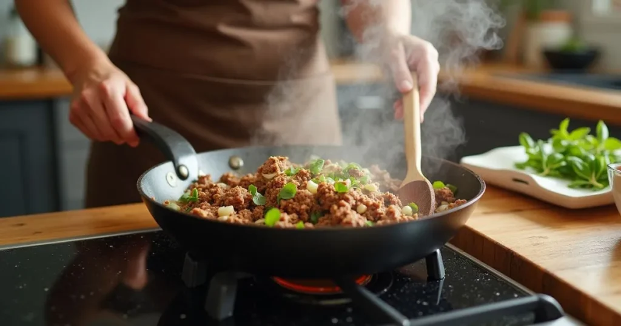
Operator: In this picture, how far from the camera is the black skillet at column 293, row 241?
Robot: 78.0 centimeters
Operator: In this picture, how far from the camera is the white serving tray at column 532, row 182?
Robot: 107.2 centimeters
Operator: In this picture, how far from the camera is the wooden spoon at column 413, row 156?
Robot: 100.0 centimeters
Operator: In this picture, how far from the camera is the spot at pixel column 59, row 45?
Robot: 115.9 centimeters
